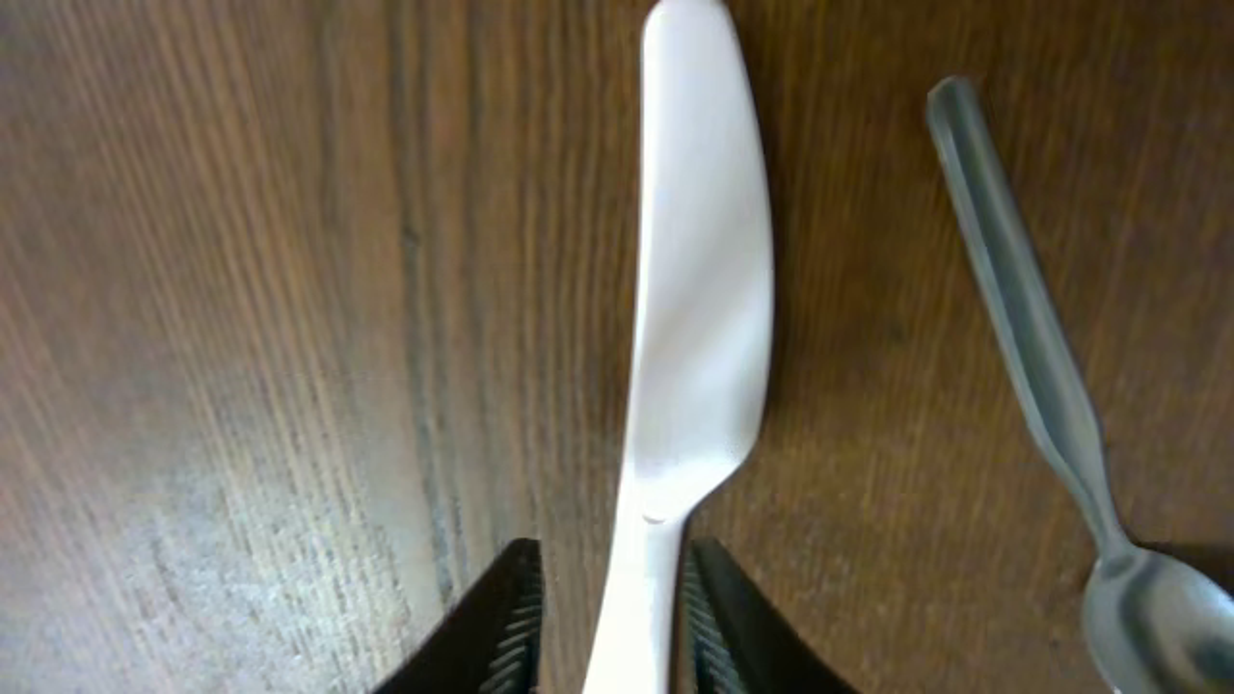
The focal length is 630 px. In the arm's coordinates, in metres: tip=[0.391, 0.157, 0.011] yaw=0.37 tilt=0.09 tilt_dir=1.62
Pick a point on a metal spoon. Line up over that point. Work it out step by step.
Metal spoon: pixel (1159, 610)
Going straight down, the gripper lands at: (610, 491)
Error right in the image ≈ 0.109 m
Error up in the image ≈ -0.026 m
Image right, in the arm's axes = (cos(yaw), sin(yaw)) = (cos(0.37), sin(0.37)) = (0.932, 0.362)
Image up, in the arm's axes = (-sin(yaw), cos(yaw)) = (-0.362, 0.932)
Move = error right × image right + error up × image up = 0.109 × (0.932, 0.362) + (-0.026) × (-0.362, 0.932) = (0.111, 0.015) m
Goal = tip + move = (0.391, 0.157) + (0.111, 0.015) = (0.502, 0.172) m
Distance to move = √(0.111² + 0.015²) = 0.112 m
Lined up before the move (within 0.02 m)? 0.112 ≥ 0.02, so no
